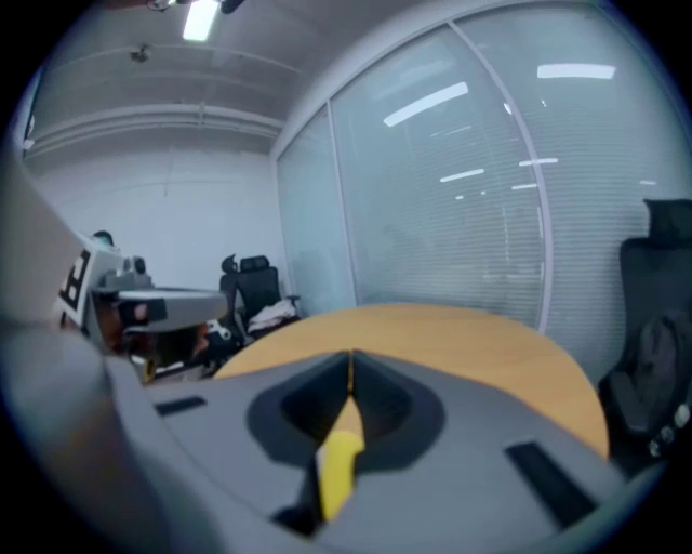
### Estimate the true distance between the point at [293, 224] and the point at [290, 192]. Use metres. A rough figure will do. Return JSON.
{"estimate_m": 0.4}

### How far is the point at [384, 327] from where the picture was taken? Use metres. A rough figure will do. Return JSON.
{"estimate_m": 0.6}

### Kindly provide the distance between the point at [252, 181] and the point at [384, 327]. Use metres. A rough figure will do. Return JSON.
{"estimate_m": 2.2}

### Is the point at [324, 144] nearer to the point the photo was taken from than the point at [496, 229]? Return JSON.
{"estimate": false}

### Estimate the distance from the camera to the point at [290, 192]. Use metres. A rough figure will do. Return JSON.
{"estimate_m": 1.6}

### What depth does the camera see the point at [252, 181] at? Use metres. A rough figure will do. Return JSON.
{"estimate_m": 1.7}

